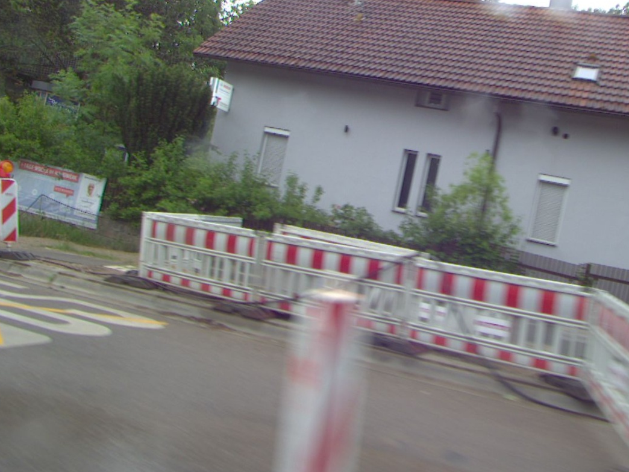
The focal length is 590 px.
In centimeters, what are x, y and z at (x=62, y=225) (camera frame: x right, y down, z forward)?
(-583, -24, 1514)

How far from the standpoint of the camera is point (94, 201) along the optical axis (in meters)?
15.1

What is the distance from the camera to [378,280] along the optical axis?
7.30m

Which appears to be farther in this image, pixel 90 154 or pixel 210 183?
pixel 90 154

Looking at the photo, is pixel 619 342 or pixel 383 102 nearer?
pixel 619 342

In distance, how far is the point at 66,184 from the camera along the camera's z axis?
15.4m

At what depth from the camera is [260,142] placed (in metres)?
16.3

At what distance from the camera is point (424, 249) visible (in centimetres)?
1251

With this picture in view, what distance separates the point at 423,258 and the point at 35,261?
7082mm

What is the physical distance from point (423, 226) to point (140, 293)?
6.52m

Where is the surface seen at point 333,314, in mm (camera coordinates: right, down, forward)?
(259, 954, 7585)

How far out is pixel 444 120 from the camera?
1412 cm

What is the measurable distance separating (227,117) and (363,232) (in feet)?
19.6

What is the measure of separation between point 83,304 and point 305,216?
5.92m

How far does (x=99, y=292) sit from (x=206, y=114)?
23.6 ft

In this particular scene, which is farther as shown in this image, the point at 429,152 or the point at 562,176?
the point at 429,152

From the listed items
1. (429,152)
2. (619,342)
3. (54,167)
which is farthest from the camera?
(54,167)

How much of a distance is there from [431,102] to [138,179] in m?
7.14

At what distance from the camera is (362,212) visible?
1362cm

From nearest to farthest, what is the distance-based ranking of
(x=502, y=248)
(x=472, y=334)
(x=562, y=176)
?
(x=472, y=334) → (x=502, y=248) → (x=562, y=176)

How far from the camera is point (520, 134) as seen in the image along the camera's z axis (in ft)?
43.7

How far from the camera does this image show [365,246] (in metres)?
12.9

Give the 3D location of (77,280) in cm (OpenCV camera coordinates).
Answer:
(-350, 64, 965)
